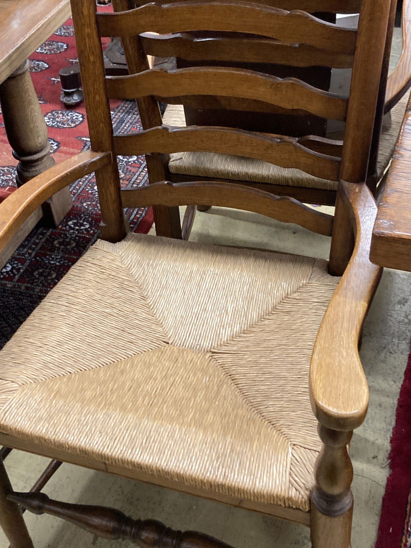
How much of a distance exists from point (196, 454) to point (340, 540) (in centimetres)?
22

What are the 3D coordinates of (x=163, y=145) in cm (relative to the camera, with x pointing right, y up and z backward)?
(-8, 24, -125)

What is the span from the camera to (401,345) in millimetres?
1694

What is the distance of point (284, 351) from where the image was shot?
43.5 inches

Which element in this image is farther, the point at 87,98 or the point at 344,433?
the point at 87,98

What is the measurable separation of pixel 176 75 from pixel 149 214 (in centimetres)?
95

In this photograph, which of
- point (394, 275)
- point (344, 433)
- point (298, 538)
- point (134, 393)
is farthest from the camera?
point (394, 275)

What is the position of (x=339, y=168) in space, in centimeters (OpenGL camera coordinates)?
(23, 18, -115)

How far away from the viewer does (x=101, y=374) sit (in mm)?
1091

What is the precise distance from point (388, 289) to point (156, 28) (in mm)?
1028

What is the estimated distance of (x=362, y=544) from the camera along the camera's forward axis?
4.46 ft

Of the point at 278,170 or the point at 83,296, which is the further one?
the point at 278,170

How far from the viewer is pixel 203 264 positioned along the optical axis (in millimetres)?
1269

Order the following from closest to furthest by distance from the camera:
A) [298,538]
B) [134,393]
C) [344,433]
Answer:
1. [344,433]
2. [134,393]
3. [298,538]

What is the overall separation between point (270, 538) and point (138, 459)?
0.54m

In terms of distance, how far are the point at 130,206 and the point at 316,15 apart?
559 mm

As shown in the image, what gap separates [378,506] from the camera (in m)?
1.41

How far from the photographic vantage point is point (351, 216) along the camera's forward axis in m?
1.11

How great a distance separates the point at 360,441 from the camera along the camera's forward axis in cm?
152

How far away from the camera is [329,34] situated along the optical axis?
103 centimetres

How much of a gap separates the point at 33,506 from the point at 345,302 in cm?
65

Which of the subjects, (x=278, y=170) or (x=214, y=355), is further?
(x=278, y=170)

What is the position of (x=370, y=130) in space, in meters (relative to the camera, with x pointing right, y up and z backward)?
(0.27, 0.23, -1.08)
